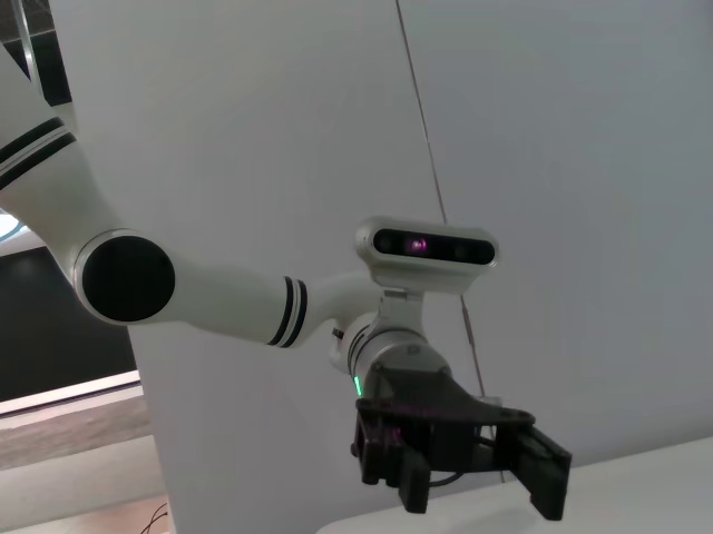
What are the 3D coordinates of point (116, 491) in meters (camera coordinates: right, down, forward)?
(-1.510, 1.359, 4.150)

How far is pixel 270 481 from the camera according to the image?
32.78 inches

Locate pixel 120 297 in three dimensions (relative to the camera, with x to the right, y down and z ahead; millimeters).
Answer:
(-163, 19, 455)

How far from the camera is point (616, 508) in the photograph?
0.680 m

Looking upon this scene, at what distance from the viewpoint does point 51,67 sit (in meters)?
3.919

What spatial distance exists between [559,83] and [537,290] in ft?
0.817

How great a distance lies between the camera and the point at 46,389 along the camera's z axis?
4.557 metres

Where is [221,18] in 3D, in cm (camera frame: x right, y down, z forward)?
(-16.9, -29.7, 80.4)

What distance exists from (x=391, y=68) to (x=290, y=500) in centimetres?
54.0

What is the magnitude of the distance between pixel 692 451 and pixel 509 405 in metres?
0.212

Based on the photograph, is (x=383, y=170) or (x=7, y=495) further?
(x=7, y=495)

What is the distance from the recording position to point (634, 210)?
0.819 meters

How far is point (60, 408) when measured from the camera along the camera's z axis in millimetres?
4296

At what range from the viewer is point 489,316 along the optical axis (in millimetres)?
829

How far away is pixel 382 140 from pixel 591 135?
0.249 m

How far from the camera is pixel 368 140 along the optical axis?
81.3 cm

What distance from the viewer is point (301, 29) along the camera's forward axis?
0.804 metres

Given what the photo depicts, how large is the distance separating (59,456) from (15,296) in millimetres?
1116

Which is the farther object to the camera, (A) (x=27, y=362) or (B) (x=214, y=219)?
(A) (x=27, y=362)

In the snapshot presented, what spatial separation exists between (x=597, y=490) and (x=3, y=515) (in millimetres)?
4463

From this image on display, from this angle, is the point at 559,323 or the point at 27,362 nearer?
the point at 559,323
